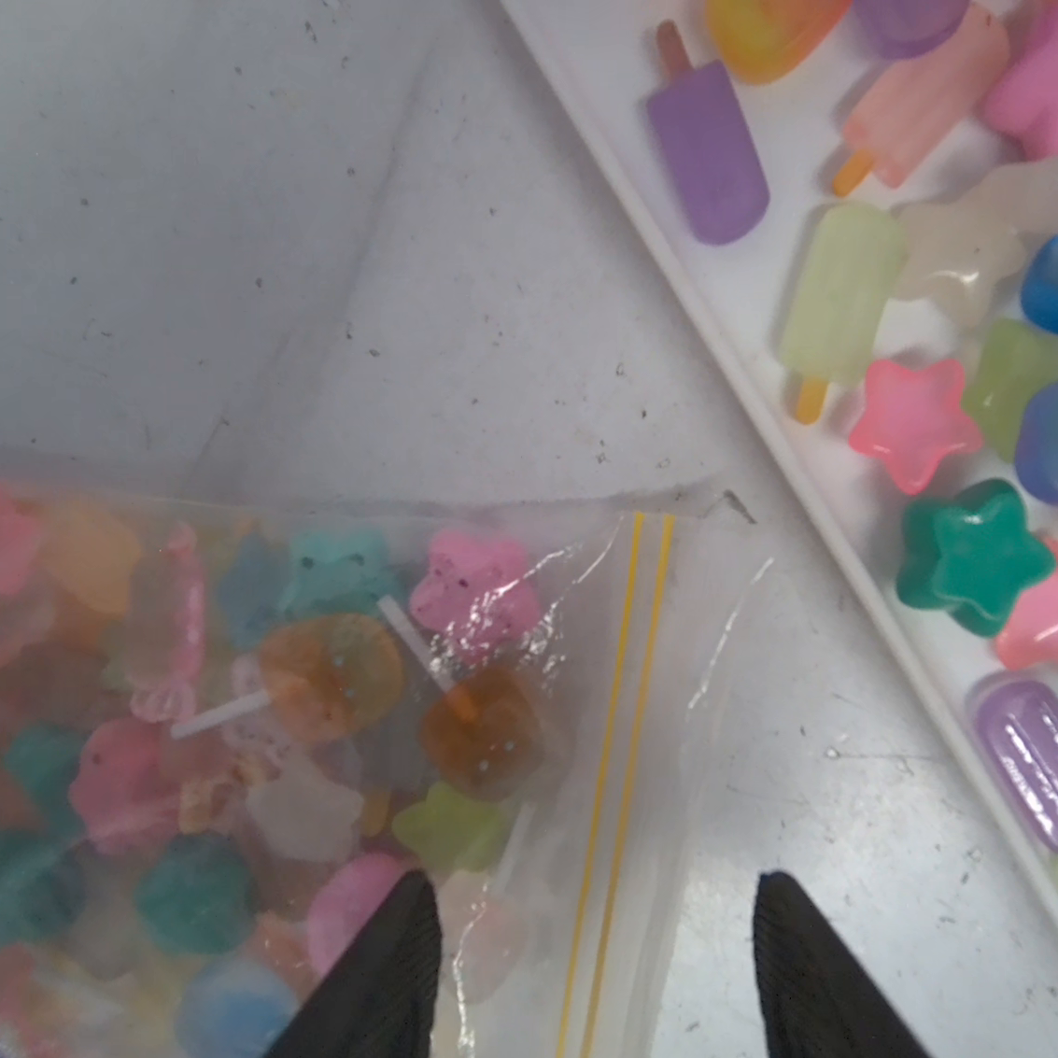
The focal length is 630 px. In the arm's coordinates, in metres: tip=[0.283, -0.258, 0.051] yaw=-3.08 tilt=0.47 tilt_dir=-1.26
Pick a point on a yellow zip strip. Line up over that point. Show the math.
Yellow zip strip: at (641, 710)
Going straight down, the gripper lands at: (627, 817)
Error right in the image ≈ 0.003 m
Error up in the image ≈ 0.021 m
Image right, in the arm's axes = (cos(yaw), sin(yaw)) = (cos(-3.08), sin(-3.08)) = (-0.998, -0.062)
Image up, in the arm's axes = (-sin(yaw), cos(yaw)) = (0.062, -0.998)
Move = error right * image right + error up * image up = 0.003 * (-0.998, -0.062) + 0.021 * (0.062, -0.998) = (-0.002, -0.021) m
New position = tip + move = (0.283, -0.258) + (-0.002, -0.021) = (0.281, -0.279) m
Length of the move = sqrt((-0.002)^2 + (-0.021)^2) = 0.021 m
Lined up before the move (within 0.02 m)? 0.021 >= 0.02, so no
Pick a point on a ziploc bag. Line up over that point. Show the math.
Ziploc bag: at (124, 729)
Going straight down, the gripper lands at: (627, 817)
Error right in the image ≈ -0.094 m
Error up in the image ≈ 0.019 m
Image right, in the arm's axes = (cos(yaw), sin(yaw)) = (cos(-3.08), sin(-3.08)) = (-0.998, -0.062)
Image up, in the arm's axes = (-sin(yaw), cos(yaw)) = (0.062, -0.998)
Move = error right * image right + error up * image up = -0.094 * (-0.998, -0.062) + 0.019 * (0.062, -0.998) = (0.095, -0.013) m
New position = tip + move = (0.283, -0.258) + (0.095, -0.013) = (0.378, -0.271) m
Length of the move = sqrt(0.095^2 + (-0.013)^2) = 0.096 m
Lined up before the move (within 0.02 m)? 0.096 >= 0.02, so no
